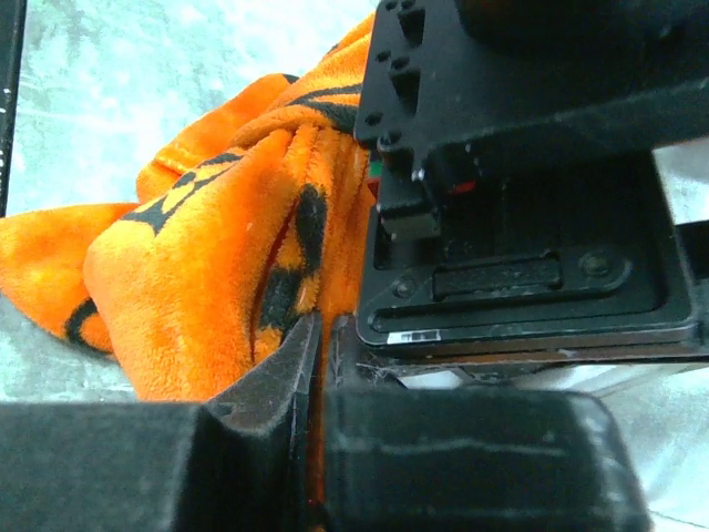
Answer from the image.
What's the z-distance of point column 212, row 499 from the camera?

38 mm from the camera.

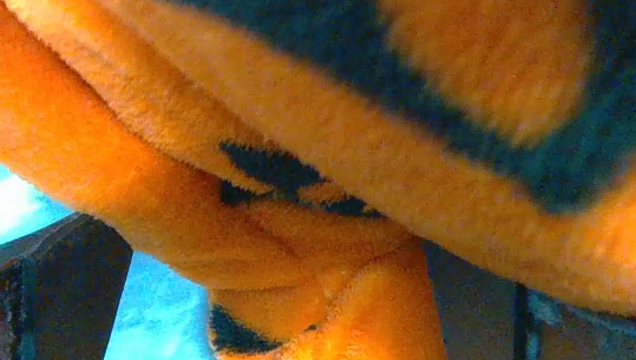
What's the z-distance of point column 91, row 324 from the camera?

118 mm from the camera.

